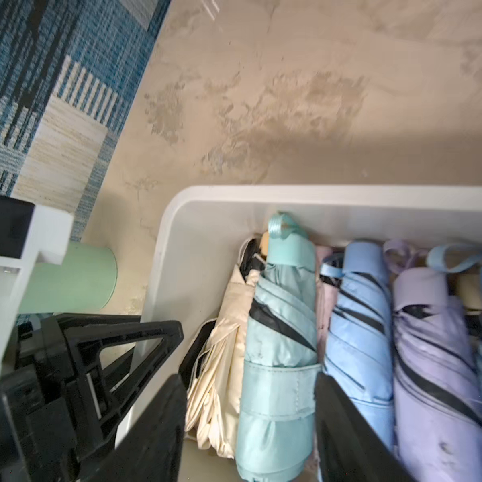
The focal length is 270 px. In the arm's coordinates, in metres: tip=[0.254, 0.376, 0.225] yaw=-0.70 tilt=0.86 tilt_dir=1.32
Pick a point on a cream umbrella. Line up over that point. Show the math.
Cream umbrella: at (223, 334)
Going straight down, the gripper lands at: (324, 359)
Gap right in the image ≈ -0.083 m
Gap up in the image ≈ 0.014 m
Image right, in the arm's axes = (cos(yaw), sin(yaw)) = (cos(-0.70), sin(-0.70)) = (0.765, -0.644)
Image up, in the arm's axes = (-sin(yaw), cos(yaw)) = (0.644, 0.765)
Move = gap right × image right + gap up × image up = -0.083 × (0.765, -0.644) + 0.014 × (0.644, 0.765) = (-0.054, 0.064) m
New position = tip + move = (0.254, 0.376) + (-0.054, 0.064) = (0.200, 0.440) m
Distance to move = √((-0.054)² + 0.064²) = 0.084 m
Lined up before the move (within 0.02 m)? 0.084 ≥ 0.02, so no
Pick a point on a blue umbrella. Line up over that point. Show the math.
Blue umbrella: at (361, 326)
Going straight down, the gripper lands at: (324, 359)
Gap right in the image ≈ 0.027 m
Gap up in the image ≈ 0.022 m
Image right, in the arm's axes = (cos(yaw), sin(yaw)) = (cos(-0.70), sin(-0.70)) = (0.765, -0.644)
Image up, in the arm's axes = (-sin(yaw), cos(yaw)) = (0.644, 0.765)
Move = gap right × image right + gap up × image up = 0.027 × (0.765, -0.644) + 0.022 × (0.644, 0.765) = (0.035, -0.001) m
New position = tip + move = (0.254, 0.376) + (0.035, -0.001) = (0.289, 0.375) m
Distance to move = √(0.035² + (-0.001)²) = 0.035 m
Lined up before the move (within 0.02 m)? 0.035 ≥ 0.02, so no
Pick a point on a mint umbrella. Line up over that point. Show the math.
Mint umbrella: at (282, 334)
Going straight down, the gripper lands at: (324, 359)
Gap right in the image ≈ -0.023 m
Gap up in the image ≈ 0.016 m
Image right, in the arm's axes = (cos(yaw), sin(yaw)) = (cos(-0.70), sin(-0.70)) = (0.765, -0.644)
Image up, in the arm's axes = (-sin(yaw), cos(yaw)) = (0.644, 0.765)
Move = gap right × image right + gap up × image up = -0.023 × (0.765, -0.644) + 0.016 × (0.644, 0.765) = (-0.007, 0.027) m
New position = tip + move = (0.254, 0.376) + (-0.007, 0.027) = (0.247, 0.403) m
Distance to move = √((-0.007)² + 0.027²) = 0.028 m
Lined up before the move (within 0.02 m)? 0.028 ≥ 0.02, so no
